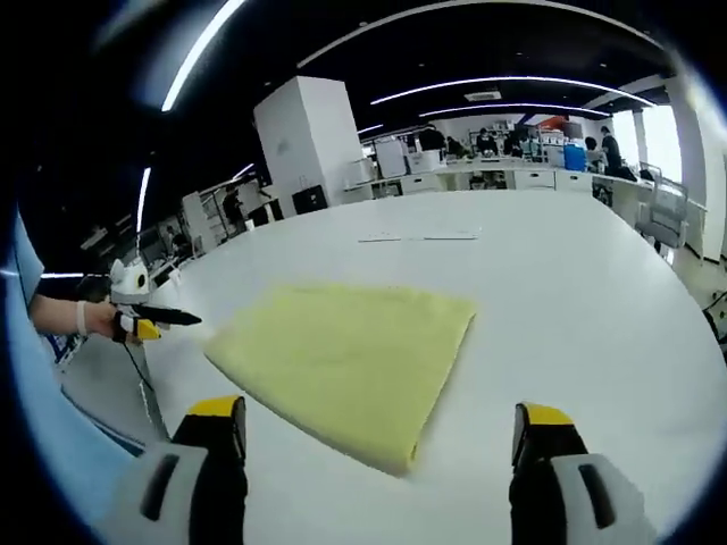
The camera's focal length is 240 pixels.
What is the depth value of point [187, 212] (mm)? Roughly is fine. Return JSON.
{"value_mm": 4479}

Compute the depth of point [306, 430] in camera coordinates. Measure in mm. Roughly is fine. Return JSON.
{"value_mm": 177}

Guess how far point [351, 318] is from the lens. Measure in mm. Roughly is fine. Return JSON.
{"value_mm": 312}

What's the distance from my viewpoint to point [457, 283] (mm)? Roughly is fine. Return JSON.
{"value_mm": 327}

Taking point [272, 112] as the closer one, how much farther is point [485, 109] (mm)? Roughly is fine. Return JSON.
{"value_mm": 2194}

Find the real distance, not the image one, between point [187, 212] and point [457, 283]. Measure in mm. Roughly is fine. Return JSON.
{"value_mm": 6735}

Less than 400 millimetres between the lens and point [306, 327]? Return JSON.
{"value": true}

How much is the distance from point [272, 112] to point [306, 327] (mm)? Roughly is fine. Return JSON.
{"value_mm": 3434}

